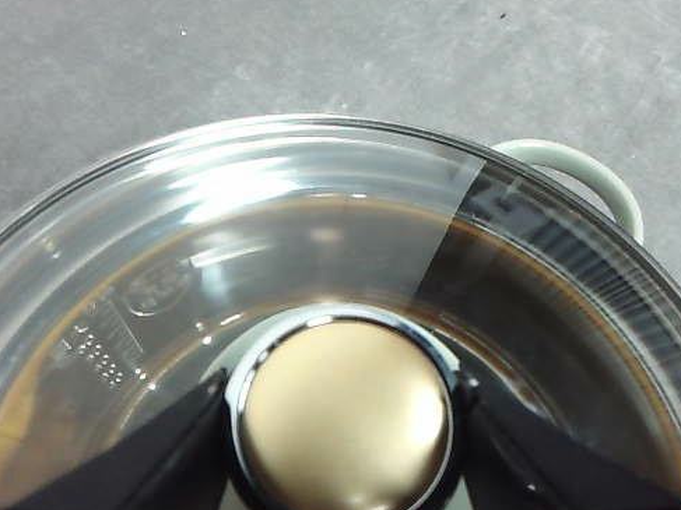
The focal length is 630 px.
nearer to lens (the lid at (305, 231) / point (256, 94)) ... lid at (305, 231)
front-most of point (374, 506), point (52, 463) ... point (374, 506)
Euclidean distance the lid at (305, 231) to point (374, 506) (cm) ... 14
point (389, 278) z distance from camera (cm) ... 23
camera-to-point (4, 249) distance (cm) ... 20
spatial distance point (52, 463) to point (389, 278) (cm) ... 13
